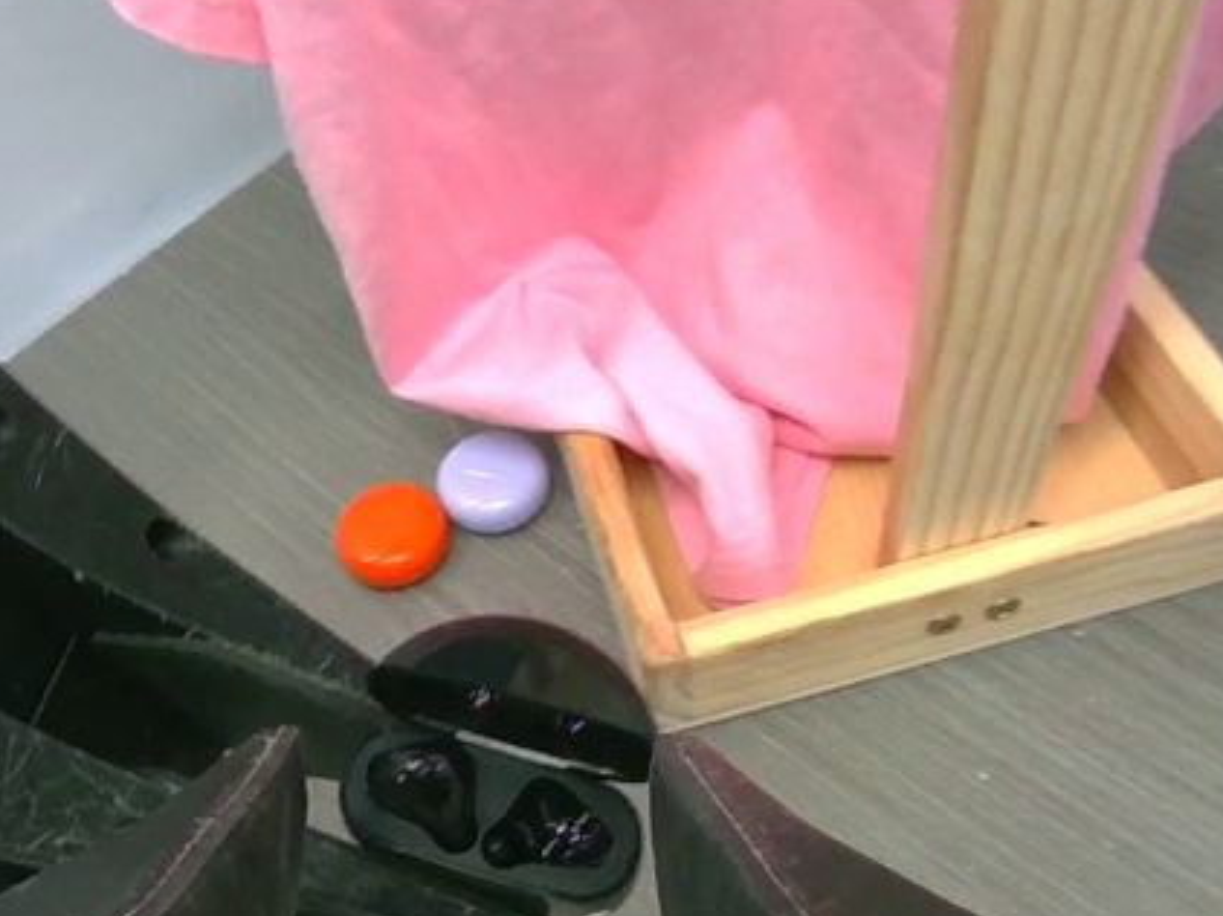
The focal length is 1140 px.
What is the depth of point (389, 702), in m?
0.182
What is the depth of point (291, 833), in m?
0.143
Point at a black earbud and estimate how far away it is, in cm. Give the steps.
Pixel: (421, 784)
Endpoints: (372, 798), (470, 798)
Span in the image = 470 - 372 = 98 px
True span ≈ 1.5 cm
Distance = focal length * true span / span in the image = 1140 * 1.5 / 98 = 17.4 cm
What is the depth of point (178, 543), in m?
0.184
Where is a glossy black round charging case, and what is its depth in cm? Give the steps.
Pixel: (523, 723)
Endpoints: (474, 887), (543, 624)
Span in the image = sqrt((543 - 474)^2 + (887 - 624)^2) = 272 px
True span ≈ 4.1 cm
Distance = focal length * true span / span in the image = 1140 * 4.1 / 272 = 17.2 cm
